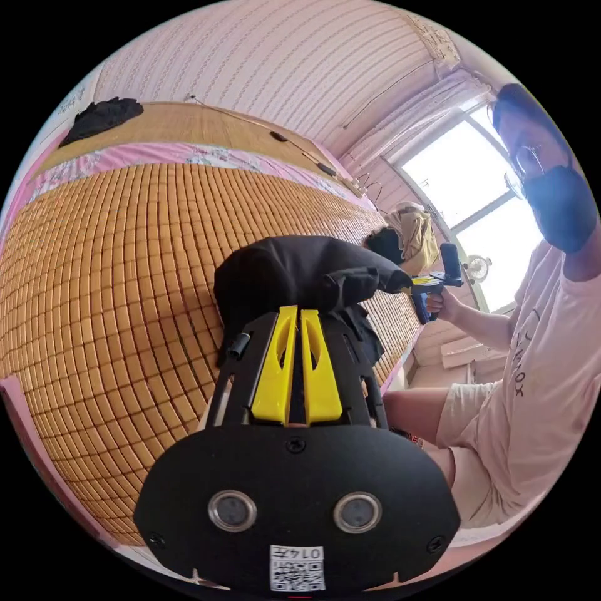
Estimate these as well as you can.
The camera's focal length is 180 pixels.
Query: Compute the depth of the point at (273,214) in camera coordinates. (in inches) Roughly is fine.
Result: 19in
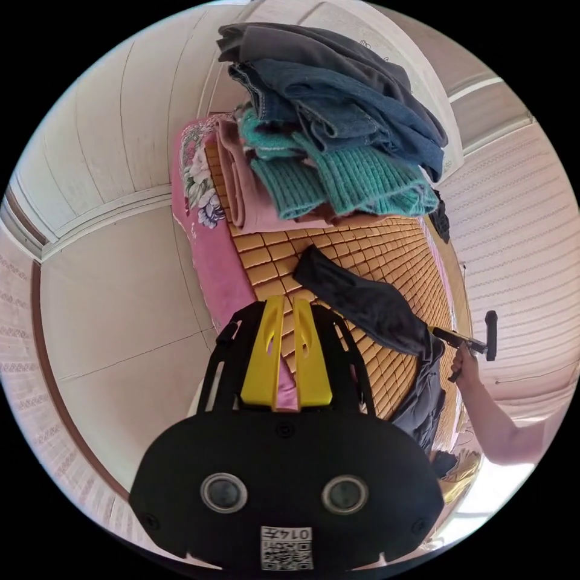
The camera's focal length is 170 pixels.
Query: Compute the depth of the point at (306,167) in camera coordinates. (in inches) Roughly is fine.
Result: 7in
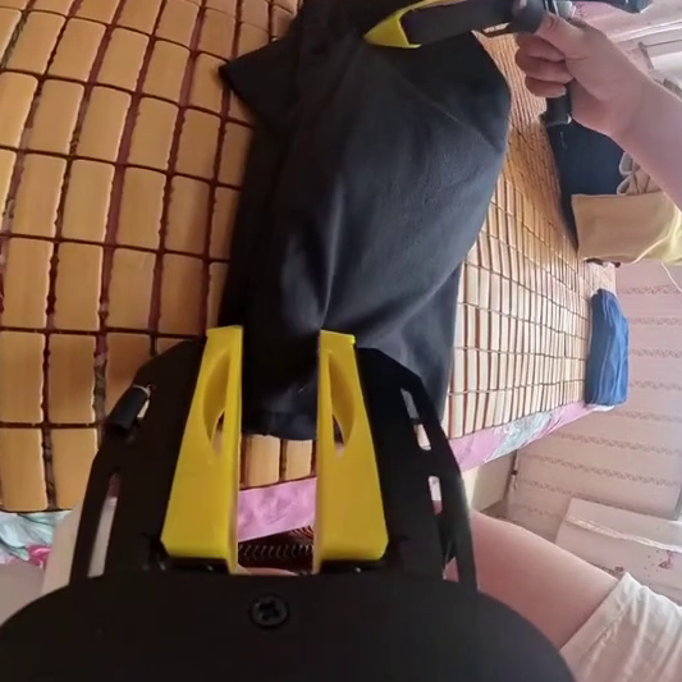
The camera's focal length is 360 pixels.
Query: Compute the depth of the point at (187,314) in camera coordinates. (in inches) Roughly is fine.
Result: 6in
